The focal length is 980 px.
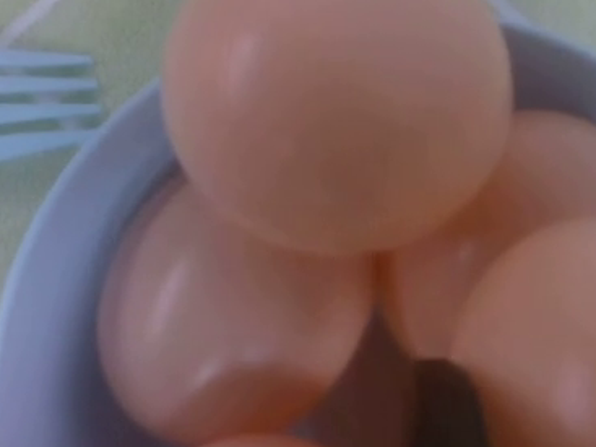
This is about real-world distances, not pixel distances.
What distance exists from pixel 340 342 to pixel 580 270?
47 mm

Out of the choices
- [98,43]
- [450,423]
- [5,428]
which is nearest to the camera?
[450,423]

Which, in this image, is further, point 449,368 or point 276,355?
point 276,355

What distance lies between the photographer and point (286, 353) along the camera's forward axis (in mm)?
145

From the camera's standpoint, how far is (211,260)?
0.478ft

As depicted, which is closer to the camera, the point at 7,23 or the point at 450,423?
the point at 450,423

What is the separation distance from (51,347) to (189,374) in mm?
24

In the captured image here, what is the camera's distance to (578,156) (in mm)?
147

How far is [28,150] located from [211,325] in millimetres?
67

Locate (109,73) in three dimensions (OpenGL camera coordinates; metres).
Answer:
(-0.038, 0.030, -0.197)

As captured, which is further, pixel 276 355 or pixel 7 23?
pixel 7 23

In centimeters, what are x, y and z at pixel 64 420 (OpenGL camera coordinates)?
(-3.7, -3.1, -15.3)

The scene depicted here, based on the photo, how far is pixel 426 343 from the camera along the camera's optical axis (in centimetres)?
14.8

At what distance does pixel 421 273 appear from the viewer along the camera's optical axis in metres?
0.148

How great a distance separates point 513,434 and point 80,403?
0.077m

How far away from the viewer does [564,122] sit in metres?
0.152

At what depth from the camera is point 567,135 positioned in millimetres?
149

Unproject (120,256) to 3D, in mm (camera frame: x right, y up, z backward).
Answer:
(-28, -5, -156)

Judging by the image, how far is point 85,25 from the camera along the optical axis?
20.2 cm

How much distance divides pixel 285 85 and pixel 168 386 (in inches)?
1.94

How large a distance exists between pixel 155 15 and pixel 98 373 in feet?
0.255

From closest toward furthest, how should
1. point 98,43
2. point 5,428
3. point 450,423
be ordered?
1. point 450,423
2. point 5,428
3. point 98,43

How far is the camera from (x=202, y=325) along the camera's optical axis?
14.4 centimetres
